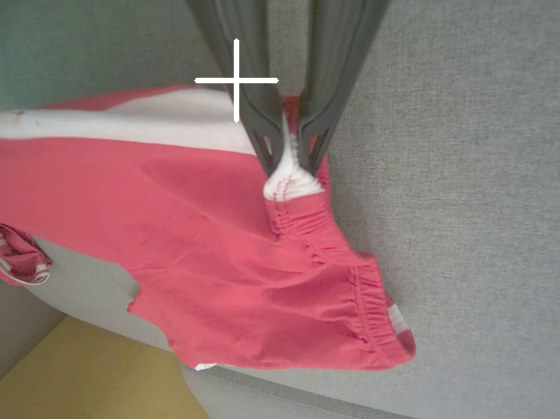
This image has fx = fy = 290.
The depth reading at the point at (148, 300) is 0.314 meters.
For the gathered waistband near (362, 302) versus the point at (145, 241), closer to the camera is the gathered waistband near (362, 302).
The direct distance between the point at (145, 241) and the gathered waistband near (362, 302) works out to 0.174 meters.
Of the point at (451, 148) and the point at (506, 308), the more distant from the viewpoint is the point at (506, 308).
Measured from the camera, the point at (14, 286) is 0.665 meters away.
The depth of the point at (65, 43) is 0.200 meters.
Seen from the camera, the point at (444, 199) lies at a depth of 0.153 meters.
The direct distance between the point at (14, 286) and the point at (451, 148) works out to 0.900 meters.
